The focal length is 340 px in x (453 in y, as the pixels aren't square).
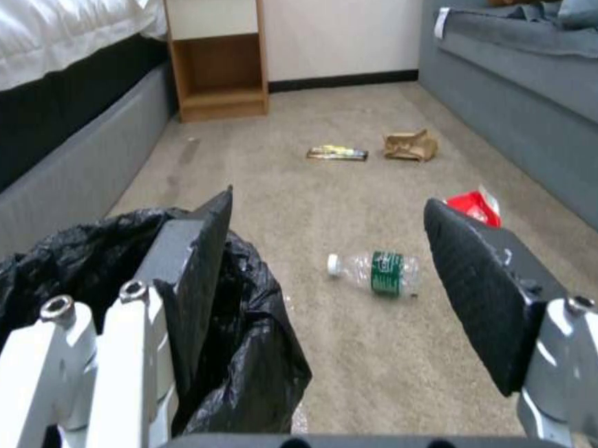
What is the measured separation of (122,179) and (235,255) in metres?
0.91

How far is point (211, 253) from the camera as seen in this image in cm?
11.1

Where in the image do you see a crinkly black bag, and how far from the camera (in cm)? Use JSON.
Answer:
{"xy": [72, 260], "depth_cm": 33.0}

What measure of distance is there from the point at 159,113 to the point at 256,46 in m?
0.57

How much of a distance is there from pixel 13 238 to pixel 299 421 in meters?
0.61

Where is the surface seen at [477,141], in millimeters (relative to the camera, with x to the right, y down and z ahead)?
(649, -226, 1210)

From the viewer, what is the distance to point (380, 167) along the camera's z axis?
1100 mm

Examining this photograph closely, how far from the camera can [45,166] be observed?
0.74 m

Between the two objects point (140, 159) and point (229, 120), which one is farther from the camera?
point (229, 120)

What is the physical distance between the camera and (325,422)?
0.50 m

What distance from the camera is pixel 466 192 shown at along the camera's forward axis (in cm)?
95.8

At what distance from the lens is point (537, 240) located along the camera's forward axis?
2.572 ft

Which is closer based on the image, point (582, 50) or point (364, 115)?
point (582, 50)

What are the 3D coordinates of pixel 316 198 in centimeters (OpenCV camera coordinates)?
(5.3, -5.5, 97.9)

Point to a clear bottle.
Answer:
[376,273]

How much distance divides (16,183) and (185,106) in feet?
3.03

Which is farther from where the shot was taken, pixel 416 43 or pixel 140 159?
pixel 416 43

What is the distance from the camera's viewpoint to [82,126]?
90.6 cm

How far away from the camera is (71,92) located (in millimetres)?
861
